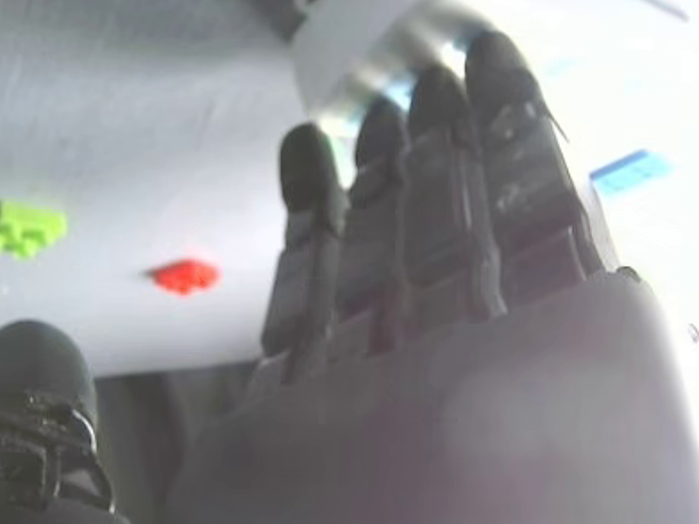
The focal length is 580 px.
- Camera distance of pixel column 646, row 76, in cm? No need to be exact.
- 20 centimetres
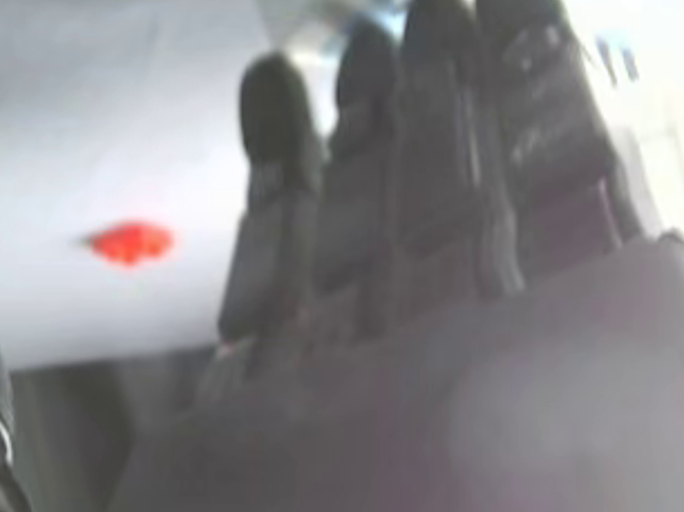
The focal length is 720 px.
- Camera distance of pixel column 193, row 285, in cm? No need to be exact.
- 50 centimetres
